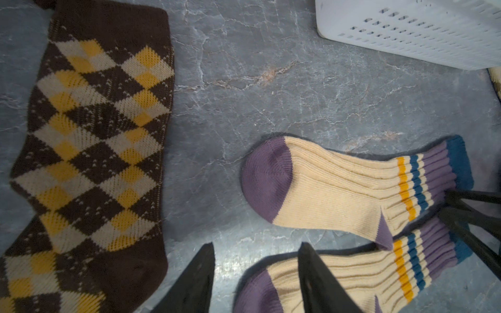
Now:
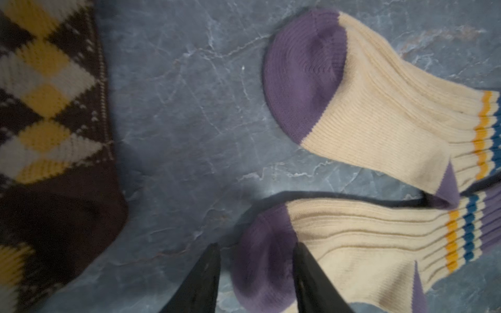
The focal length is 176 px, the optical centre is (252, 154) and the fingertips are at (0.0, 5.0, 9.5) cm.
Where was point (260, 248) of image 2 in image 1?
[251, 305]
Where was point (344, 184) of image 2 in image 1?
[313, 243]
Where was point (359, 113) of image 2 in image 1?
[309, 193]
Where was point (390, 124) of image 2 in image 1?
[333, 195]
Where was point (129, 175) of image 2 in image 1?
[166, 241]
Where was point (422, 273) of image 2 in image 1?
[385, 305]
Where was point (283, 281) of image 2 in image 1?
out of view
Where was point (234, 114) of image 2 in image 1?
[236, 198]
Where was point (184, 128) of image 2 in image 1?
[204, 209]
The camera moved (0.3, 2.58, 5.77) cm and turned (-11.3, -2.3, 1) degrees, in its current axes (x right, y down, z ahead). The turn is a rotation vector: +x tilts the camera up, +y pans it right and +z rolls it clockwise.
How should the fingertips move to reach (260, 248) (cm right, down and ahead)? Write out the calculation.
Same point in image 1: (251, 305)
Lens distortion: small
With the camera's turn undone = (251, 305) rotated by (11.3, 2.3, -1) degrees = (260, 253)
Disparity in y = 253 - 248 = 5 px, too small to triangulate
Estimated depth ≈ 10.1 cm
Right of the camera ≈ 0.4 cm
Down from the camera ≈ 5.1 cm
Offset = (right, down, depth) - fingertips = (0.4, 5.1, 10.1) - (0.0, 5.0, 9.5) = (0.4, 0.1, 0.6) cm
Would the fingertips close on that exact spot? yes
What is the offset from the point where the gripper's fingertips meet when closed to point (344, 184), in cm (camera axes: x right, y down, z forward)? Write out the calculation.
Same point in image 1: (313, 243)
Lens distortion: small
With the camera's turn undone = (313, 243) rotated by (11.3, 2.3, -1) degrees = (317, 203)
Disparity in x = 317 - 344 = -27 px
Pixels from centre = 317 - 252 = 65 px
Depth = (focal length * move right - pixels from centre * move ahead) / disparity = (176 * 0.3 - 65 * 5.77) / (-27) = (52.8 - 375.05) / (-27) = -322.25 / (-27) = 11.9 cm
Right of the camera = (x - centre x) * depth / focal length = (344 - 252) * 11.9 / 176 = 6.2 cm
Down from the camera = (y - centre y) * depth / focal length = (184 - 154) * 11.9 / 176 = 2.0 cm
Offset = (right, down, depth) - fingertips = (6.2, 2.0, 11.9) - (0.0, 5.0, 9.5) = (6.2, -3.0, 2.4) cm
Would the fingertips close on that exact spot? no
